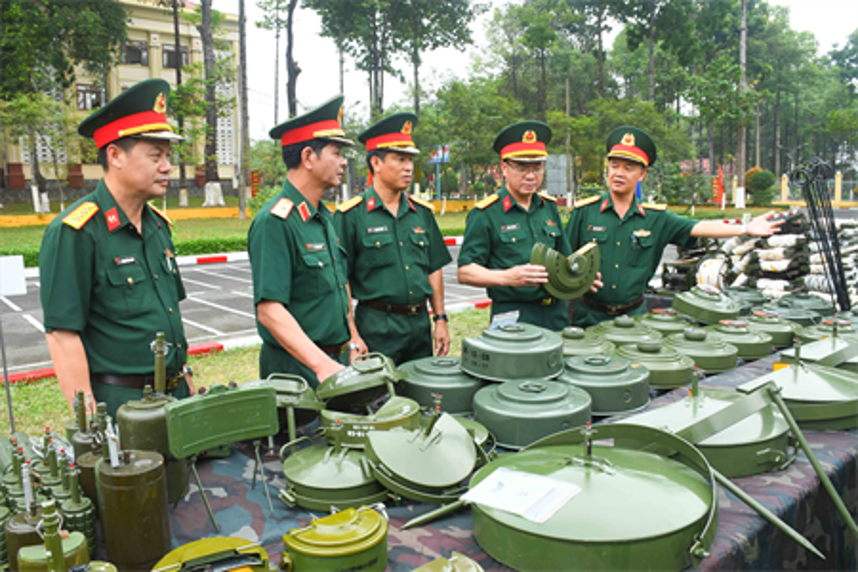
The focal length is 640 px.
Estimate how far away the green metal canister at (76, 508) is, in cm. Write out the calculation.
Opposite edges: (73, 467), (92, 559)
Real size ≈ 20.3 cm
Size in pixels = √((92 − 73)² + (559 − 467)²) = 94 px
Distance = focal length × real size / size in pixels = 640 × 20.3 / 94 = 138.2 cm
